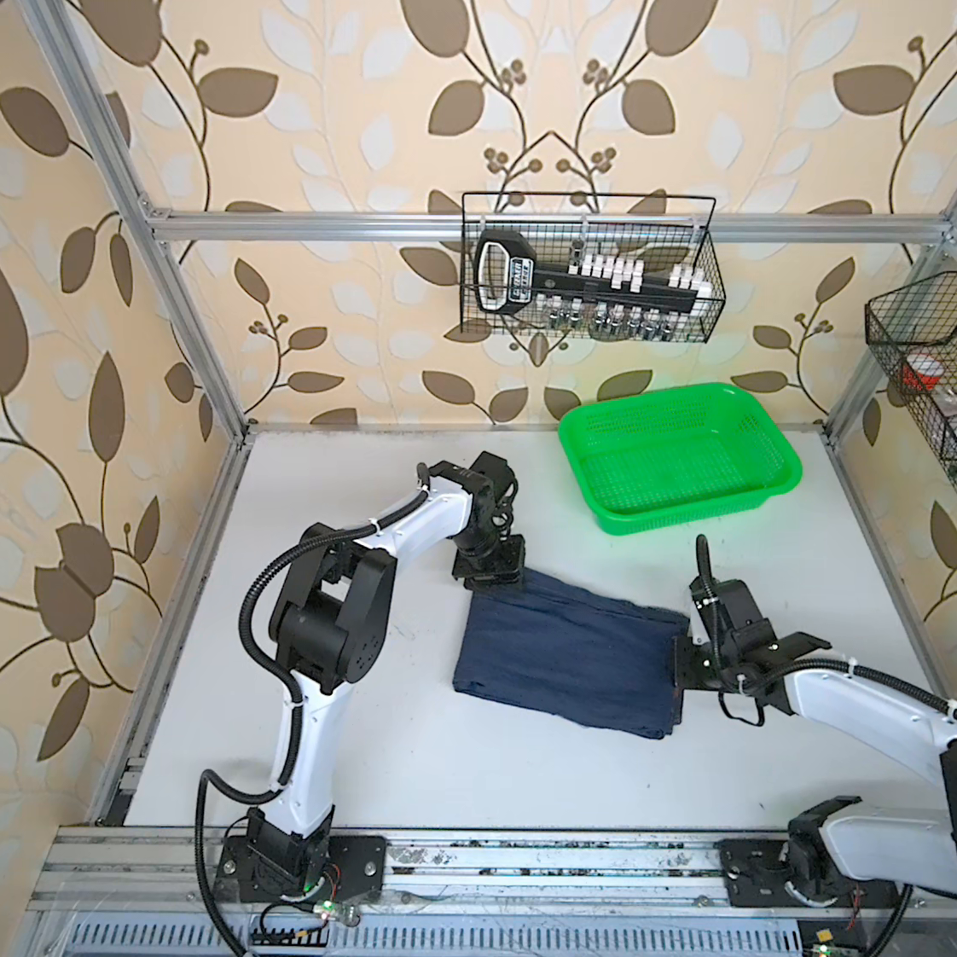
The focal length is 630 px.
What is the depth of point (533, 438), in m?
1.22
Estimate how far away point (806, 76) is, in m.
0.80
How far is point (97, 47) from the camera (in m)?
0.78
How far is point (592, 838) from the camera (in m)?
0.79
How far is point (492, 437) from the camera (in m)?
1.23
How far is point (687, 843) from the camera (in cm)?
78.5
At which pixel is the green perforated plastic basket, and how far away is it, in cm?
(646, 460), 117.4 cm
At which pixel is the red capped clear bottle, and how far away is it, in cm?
(923, 372), 82.3 cm
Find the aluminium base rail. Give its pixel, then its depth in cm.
(118, 893), 74.1 cm
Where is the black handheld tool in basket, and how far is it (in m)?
(507, 278), 0.867 m
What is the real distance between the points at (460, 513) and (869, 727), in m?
0.44
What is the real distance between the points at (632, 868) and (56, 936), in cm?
66.9
